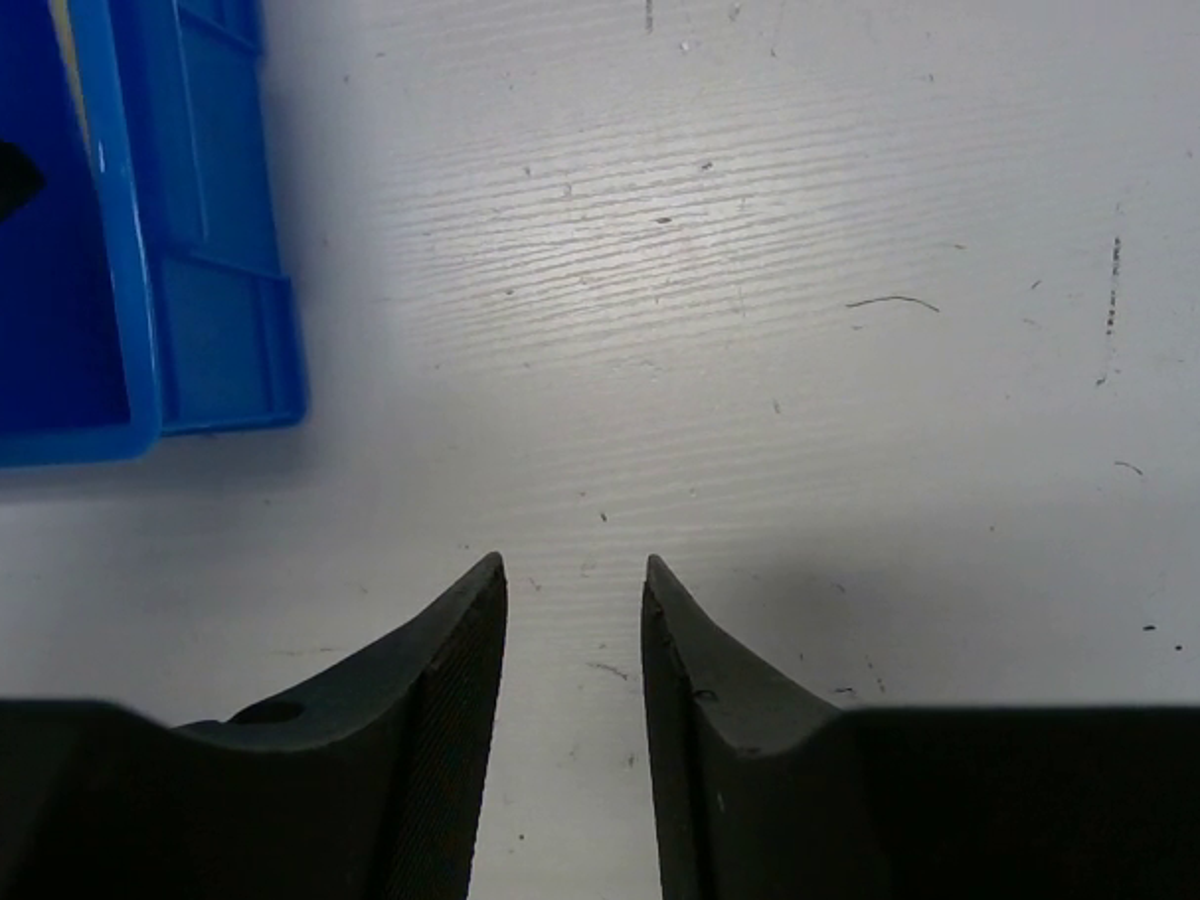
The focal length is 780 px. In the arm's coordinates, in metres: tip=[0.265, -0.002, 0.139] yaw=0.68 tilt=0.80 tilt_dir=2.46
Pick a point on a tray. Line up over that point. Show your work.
Tray: pixel (190, 297)
Spot straight below the gripper: (663, 493)
Gap right in the image ≈ -0.129 m
Gap up in the image ≈ 0.061 m
Image right, in the arm's axes = (cos(yaw), sin(yaw)) = (cos(0.68), sin(0.68)) = (0.778, 0.629)
Image up, in the arm's axes = (-sin(yaw), cos(yaw)) = (-0.629, 0.778)
Move = gap right × image right + gap up × image up = -0.129 × (0.778, 0.629) + 0.061 × (-0.629, 0.778) = (-0.139, -0.034) m
Target = tip + move = (0.265, -0.002) + (-0.139, -0.034) = (0.126, -0.036) m
Length of the move = √((-0.139)² + (-0.034)²) = 0.143 m
Lined up to begin with (within 0.02 m)? 0.143 ≥ 0.02, so no
